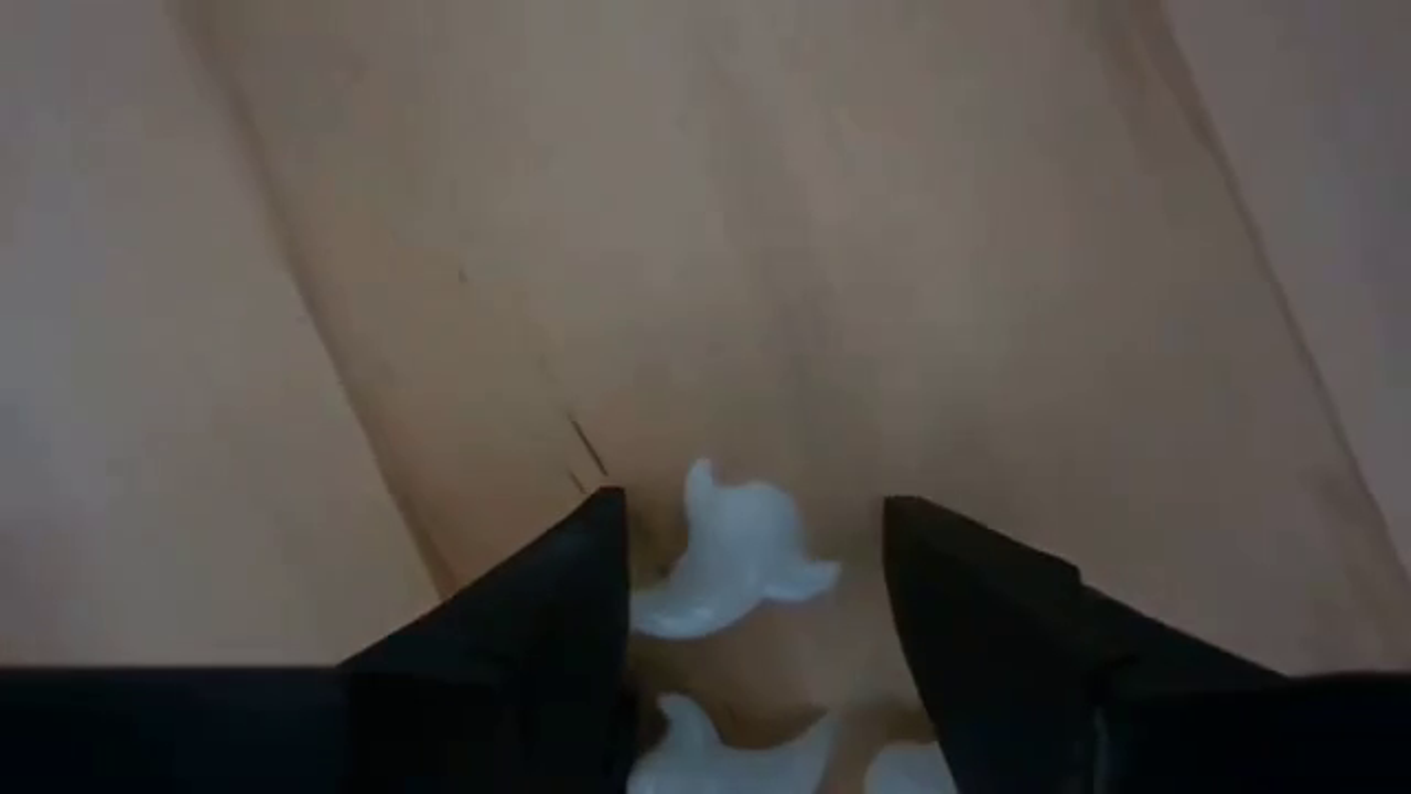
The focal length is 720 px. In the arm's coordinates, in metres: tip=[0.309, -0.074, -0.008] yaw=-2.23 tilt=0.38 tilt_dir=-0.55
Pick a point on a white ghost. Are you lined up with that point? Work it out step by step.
White ghost: pixel (741, 565)
Where the gripper would land: (776, 528)
Gap right in the image ~ -0.005 m
Gap up in the image ~ -0.006 m
Image right, in the arm's axes = (cos(yaw), sin(yaw)) = (cos(-2.23), sin(-2.23)) = (-0.612, -0.790)
Image up, in the arm's axes = (-sin(yaw), cos(yaw)) = (0.790, -0.612)
Move = gap right * image right + gap up * image up = -0.005 * (-0.612, -0.790) + (-0.006) * (0.790, -0.612) = (-0.002, 0.008) m
Target = tip + move = (0.309, -0.074) + (-0.002, 0.008) = (0.307, -0.066) m
Length of the move = sqrt((-0.002)**2 + 0.008**2) = 0.008 m
Lined up (within 0.02 m)? 0.008 < 0.02, so yes
